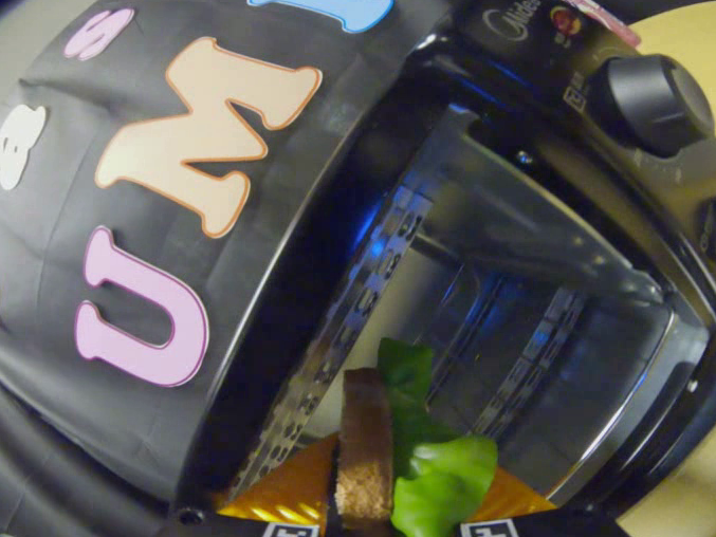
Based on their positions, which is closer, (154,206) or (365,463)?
(365,463)

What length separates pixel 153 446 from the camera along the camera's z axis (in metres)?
0.566

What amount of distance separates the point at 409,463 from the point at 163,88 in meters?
0.708

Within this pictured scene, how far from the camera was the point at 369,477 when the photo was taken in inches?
3.07

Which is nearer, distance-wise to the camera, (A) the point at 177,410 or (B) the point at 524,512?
(B) the point at 524,512

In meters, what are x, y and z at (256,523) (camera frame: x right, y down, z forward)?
(-0.027, 0.069, 0.058)

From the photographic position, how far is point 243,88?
0.511 m

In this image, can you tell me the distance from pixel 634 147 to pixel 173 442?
827 mm

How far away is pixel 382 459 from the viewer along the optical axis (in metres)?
0.083

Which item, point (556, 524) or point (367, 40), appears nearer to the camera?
point (556, 524)

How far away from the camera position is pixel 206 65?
0.487m

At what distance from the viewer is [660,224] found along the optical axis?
6.8 cm

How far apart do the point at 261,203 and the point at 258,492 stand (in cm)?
52.7

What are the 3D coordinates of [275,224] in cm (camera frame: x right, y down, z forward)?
(-13.6, -8.4, 55.6)

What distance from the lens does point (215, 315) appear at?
55.7cm

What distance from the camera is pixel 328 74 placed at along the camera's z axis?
53.5 centimetres

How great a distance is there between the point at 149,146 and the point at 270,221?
11.10 inches

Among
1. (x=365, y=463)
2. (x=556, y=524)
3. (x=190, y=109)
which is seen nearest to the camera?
(x=556, y=524)

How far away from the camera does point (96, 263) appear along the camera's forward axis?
0.495 metres

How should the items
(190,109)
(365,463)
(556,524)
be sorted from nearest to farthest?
(556,524) < (365,463) < (190,109)

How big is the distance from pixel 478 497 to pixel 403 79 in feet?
0.392

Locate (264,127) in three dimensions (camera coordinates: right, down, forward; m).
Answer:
(-0.161, -0.275, 0.530)
